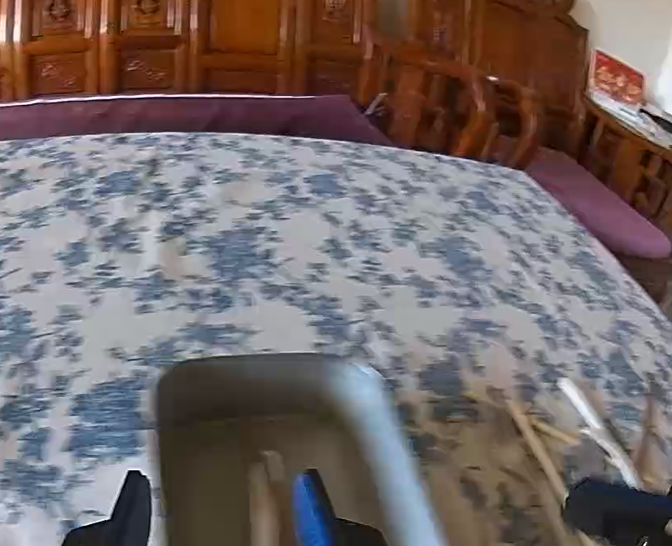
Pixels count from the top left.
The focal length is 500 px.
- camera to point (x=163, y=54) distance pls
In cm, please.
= 111.8
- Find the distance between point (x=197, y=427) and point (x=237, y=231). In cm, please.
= 22.7
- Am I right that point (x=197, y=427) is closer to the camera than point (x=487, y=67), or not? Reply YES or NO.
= YES
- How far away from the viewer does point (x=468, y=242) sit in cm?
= 55.1
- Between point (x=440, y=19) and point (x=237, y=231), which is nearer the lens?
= point (x=237, y=231)
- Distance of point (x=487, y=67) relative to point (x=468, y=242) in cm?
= 110.2
